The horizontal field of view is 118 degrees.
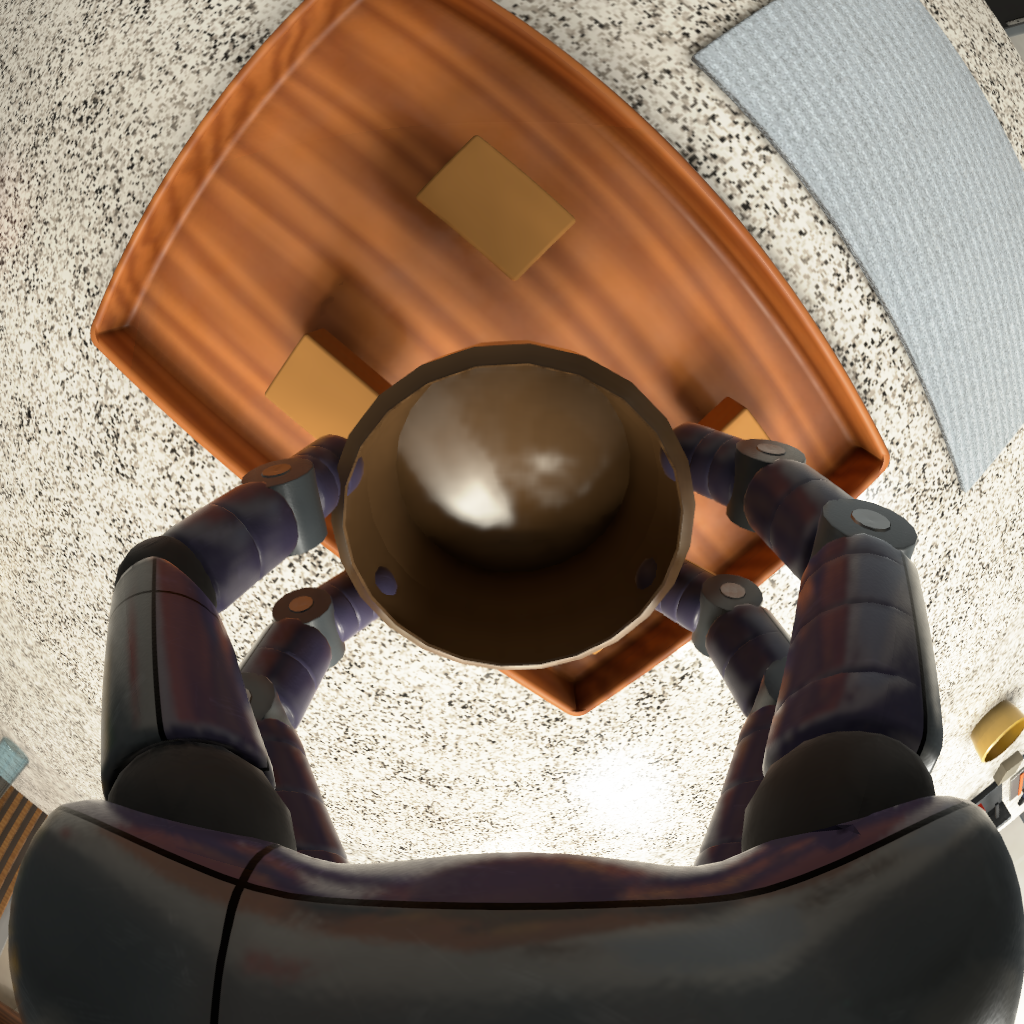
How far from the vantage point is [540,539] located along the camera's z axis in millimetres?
190

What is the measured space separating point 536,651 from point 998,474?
473 mm

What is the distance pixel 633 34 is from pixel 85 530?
56.3cm

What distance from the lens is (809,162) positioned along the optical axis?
0.685 ft

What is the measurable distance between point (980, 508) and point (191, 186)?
669mm

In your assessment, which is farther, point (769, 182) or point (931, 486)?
point (931, 486)

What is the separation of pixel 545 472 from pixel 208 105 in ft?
1.042

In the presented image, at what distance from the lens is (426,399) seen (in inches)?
6.54

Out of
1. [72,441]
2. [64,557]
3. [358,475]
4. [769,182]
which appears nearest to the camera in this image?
[358,475]

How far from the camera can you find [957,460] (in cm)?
29.1

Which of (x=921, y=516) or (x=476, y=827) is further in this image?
(x=476, y=827)

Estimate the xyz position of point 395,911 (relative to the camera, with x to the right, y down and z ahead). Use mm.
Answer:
(-8, 26, 24)

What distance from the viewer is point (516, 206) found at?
0.185 m

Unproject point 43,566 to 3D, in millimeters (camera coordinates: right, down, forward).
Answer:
(-493, 57, 356)

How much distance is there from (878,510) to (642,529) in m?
0.091

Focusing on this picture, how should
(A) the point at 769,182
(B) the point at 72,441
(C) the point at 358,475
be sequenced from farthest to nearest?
(B) the point at 72,441 > (A) the point at 769,182 > (C) the point at 358,475

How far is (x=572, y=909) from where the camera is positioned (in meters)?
0.024

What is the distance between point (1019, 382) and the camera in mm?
256

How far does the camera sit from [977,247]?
0.214 meters

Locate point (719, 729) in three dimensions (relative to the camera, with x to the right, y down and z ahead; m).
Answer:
(0.205, 0.215, 0.430)

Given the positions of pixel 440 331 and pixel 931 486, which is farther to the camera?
pixel 931 486

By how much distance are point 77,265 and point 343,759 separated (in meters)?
0.513

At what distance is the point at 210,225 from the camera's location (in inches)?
9.01
